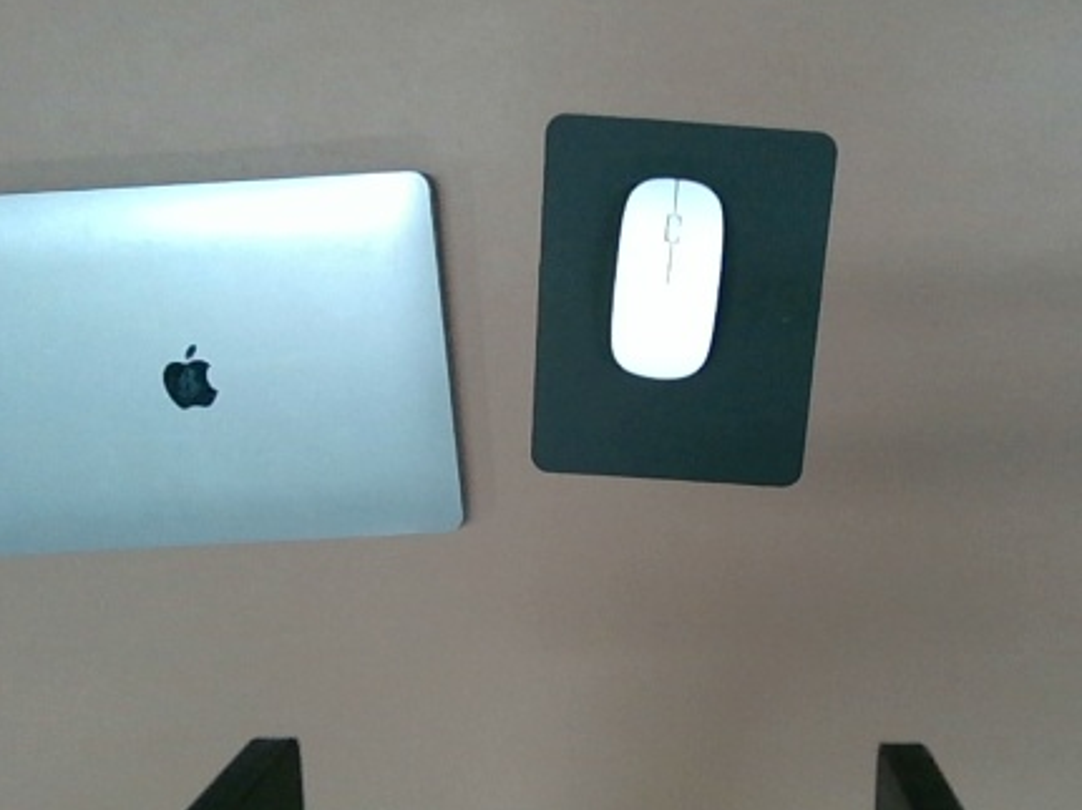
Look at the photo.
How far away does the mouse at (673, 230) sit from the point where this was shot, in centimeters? 53.9 centimeters
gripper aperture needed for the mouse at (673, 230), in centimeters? 5.8 centimeters
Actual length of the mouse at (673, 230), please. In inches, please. 4.4 inches
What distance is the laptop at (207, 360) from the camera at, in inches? 22.3 inches
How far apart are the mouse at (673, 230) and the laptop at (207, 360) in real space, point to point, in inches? 11.1 inches
